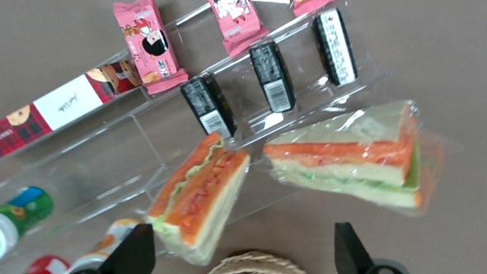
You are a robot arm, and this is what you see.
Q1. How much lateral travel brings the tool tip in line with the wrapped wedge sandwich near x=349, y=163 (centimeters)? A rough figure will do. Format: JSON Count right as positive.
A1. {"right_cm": 7}

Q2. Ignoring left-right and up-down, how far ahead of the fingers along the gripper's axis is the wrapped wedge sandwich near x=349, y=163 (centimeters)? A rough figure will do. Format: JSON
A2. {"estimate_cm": 10}

